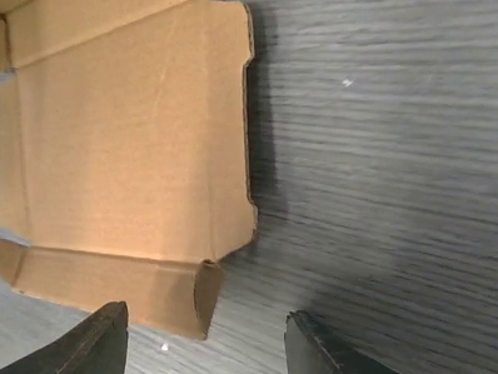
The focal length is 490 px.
Operator: Looking at the image, how far left or right of the fingertips is the box located at 116,120? Use a full sentence.
Robot: Centering the tool tip on the box located at 116,120 calls for a sideways translation of 34 millimeters to the left.
Operator: How far in front of the tool tip does the box located at 116,120 sit along the gripper's pointing direction, ignoring sideways offset? Use a full sentence.
Robot: Only counting the approach direction, the box located at 116,120 is forward of the fingertip plane by 75 millimeters.
